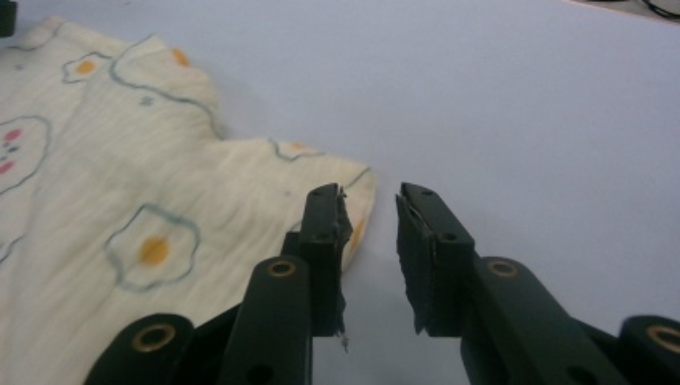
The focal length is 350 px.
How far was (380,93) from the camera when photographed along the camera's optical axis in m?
0.18

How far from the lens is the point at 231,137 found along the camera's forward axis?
6.94 inches

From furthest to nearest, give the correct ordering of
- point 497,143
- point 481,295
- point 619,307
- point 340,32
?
point 340,32
point 497,143
point 619,307
point 481,295

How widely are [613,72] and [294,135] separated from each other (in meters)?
0.17

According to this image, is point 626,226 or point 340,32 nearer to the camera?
point 626,226

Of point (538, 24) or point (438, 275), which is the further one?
point (538, 24)

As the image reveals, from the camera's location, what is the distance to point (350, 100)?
184mm

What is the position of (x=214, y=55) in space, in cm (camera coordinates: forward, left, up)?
(21.3, 7.7, 8.4)

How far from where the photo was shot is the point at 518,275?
0.07m

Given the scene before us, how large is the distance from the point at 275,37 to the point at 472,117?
0.428ft

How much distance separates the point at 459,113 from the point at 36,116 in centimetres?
22.3

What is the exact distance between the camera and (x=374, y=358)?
117 millimetres

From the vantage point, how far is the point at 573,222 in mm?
140

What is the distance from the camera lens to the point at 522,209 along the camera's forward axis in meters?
0.14

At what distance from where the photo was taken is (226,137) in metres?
0.18

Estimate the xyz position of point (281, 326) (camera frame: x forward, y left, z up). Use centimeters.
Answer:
(5.6, 0.9, -2.2)

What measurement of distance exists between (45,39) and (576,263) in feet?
1.03
